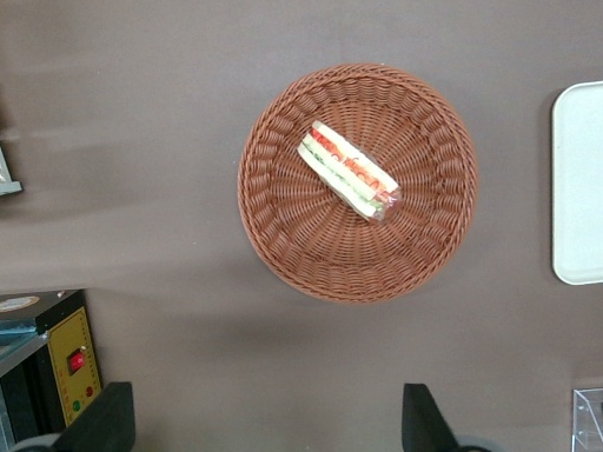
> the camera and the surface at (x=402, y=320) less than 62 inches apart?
Yep.
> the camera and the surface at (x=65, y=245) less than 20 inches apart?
Nope.
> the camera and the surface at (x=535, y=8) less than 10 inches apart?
Nope.
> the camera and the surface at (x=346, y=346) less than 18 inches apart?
Nope.
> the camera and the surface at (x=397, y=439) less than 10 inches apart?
Nope.
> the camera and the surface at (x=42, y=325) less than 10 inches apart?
Nope.
